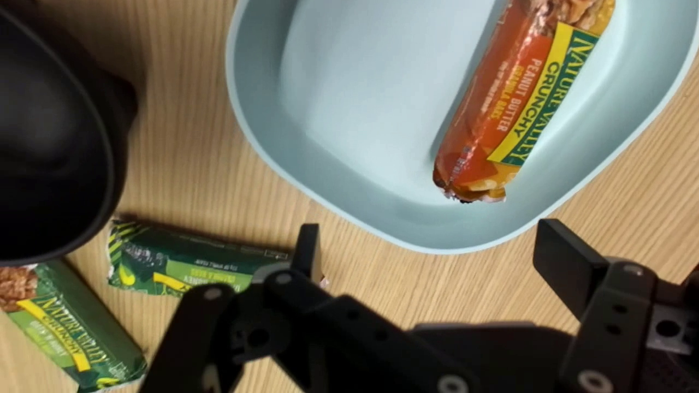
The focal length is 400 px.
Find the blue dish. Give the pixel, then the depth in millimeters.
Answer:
(371, 98), 209 millimeters

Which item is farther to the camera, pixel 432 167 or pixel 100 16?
pixel 432 167

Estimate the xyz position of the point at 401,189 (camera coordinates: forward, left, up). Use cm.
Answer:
(23.7, -2.9, 0.4)

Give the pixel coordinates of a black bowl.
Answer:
(48, 136)

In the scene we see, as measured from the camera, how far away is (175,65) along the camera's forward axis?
19.6 centimetres

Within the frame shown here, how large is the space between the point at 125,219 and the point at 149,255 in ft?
0.102

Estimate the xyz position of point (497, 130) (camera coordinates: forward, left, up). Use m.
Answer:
(0.187, -0.068, 0.031)

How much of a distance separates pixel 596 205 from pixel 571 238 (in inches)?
5.38

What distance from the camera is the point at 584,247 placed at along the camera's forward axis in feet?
0.436

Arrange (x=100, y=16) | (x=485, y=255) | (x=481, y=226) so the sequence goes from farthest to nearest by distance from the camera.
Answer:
(x=485, y=255), (x=481, y=226), (x=100, y=16)

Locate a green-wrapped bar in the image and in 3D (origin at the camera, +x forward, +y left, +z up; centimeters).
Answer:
(185, 256), at (22.9, 9.5, -3.4)

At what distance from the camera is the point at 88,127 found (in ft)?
0.655

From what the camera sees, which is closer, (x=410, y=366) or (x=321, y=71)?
(x=410, y=366)

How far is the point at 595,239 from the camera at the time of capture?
0.266 metres

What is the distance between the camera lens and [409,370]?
0.243 ft

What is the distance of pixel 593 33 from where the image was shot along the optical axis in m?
0.166

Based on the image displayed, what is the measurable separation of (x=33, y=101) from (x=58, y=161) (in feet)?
0.100

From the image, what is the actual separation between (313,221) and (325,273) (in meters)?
0.043

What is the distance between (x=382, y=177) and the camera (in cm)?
23.3

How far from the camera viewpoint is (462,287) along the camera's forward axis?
0.924 feet
